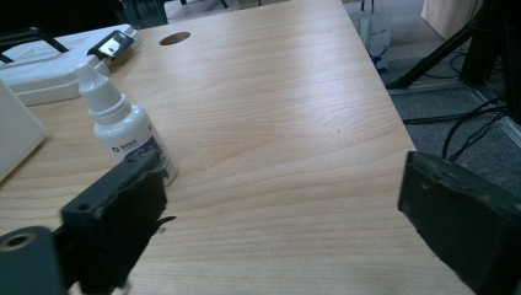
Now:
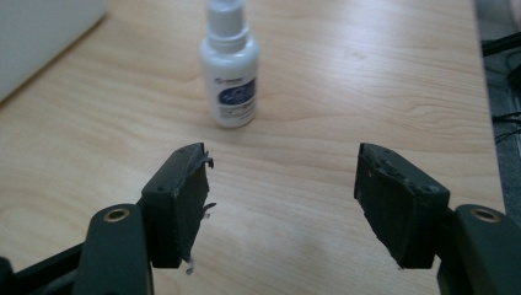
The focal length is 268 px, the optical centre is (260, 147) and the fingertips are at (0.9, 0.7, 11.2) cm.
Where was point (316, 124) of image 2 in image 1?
[235, 162]
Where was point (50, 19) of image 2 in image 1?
out of view
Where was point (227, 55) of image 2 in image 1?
[114, 125]
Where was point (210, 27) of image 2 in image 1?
[91, 108]
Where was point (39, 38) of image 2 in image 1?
out of view
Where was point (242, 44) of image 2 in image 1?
[126, 111]
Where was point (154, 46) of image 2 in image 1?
[88, 149]
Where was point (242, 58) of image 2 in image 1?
[128, 122]
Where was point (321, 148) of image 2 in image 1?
[241, 180]
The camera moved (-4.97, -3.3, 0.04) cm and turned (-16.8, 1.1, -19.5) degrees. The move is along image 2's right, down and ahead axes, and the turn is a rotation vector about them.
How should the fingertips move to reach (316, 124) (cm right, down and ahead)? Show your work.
In image 1: (235, 162)
Lens distortion: small
Without the rotation = (235, 162) rotated by (16.8, -1.1, 19.5) degrees = (239, 73)
Shift in x = 239 − 316 = -77 px
Pixels from centre = 239 − 260 = -21 px
Depth = (focal length × move right − pixels from centre × move ahead) ÷ shift = (268 × (-4.97) − (-21) × 0.04) ÷ (-77) = (-1331.96 − (-0.84)) ÷ (-77) = -1331.12 ÷ (-77) = 17.3 cm
Right of the camera = (x − centre x) × depth ÷ focal length = (316 − 260) × 17.3 ÷ 268 = 3.6 cm
Down from the camera = (y − centre y) × depth ÷ focal length = (124 − 147) × 17.3 ÷ 268 = -1.5 cm
From the fingertips = (right, down, depth) − fingertips = (3.6, -1.5, 17.3) − (0.9, 0.7, 11.2) = (2.7, -2.2, 6.1) cm
Between the fingers? no
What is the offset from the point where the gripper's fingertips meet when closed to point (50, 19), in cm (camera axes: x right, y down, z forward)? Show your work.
In image 1: out of view, so can't triangulate
Estimated depth ≈ 17.8 cm
Right of the camera = (x − centre x) × depth ÷ focal length = (50 − 260) × 17.8 ÷ 268 = -13.9 cm
Down from the camera = (y − centre y) × depth ÷ focal length = (19 − 147) × 17.8 ÷ 268 = -8.5 cm
From the fingertips = (right, down, depth) − fingertips = (-13.9, -8.5, 17.8) − (0.9, 0.7, 11.2) = (-14.8, -9.2, 6.6) cm
Between the fingers? no
